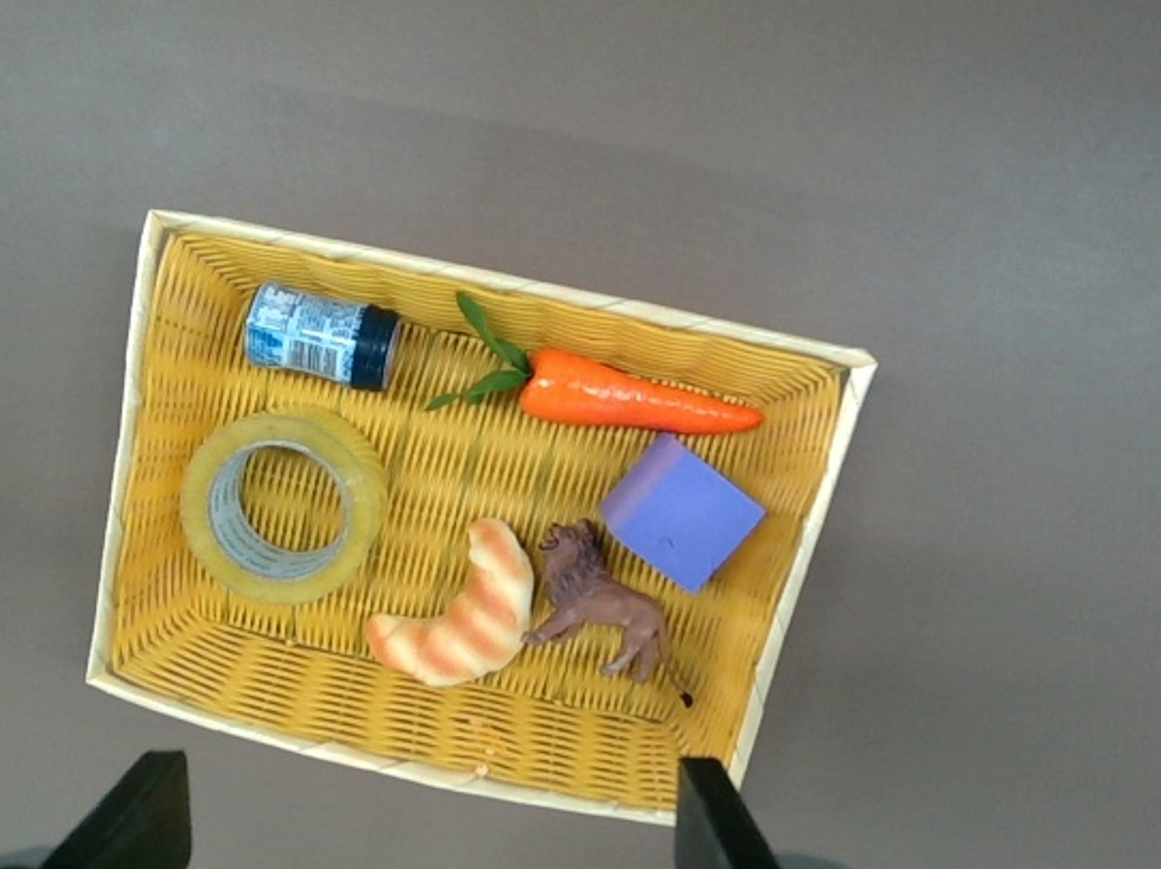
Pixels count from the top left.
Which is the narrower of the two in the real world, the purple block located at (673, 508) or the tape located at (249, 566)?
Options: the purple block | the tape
the purple block
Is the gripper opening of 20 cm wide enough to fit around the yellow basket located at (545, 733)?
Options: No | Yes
No
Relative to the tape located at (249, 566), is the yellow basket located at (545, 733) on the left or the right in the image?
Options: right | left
right
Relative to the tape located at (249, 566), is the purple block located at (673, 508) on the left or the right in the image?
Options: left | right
right
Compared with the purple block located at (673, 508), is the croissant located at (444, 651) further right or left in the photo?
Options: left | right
left
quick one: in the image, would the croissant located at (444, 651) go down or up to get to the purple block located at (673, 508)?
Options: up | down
up
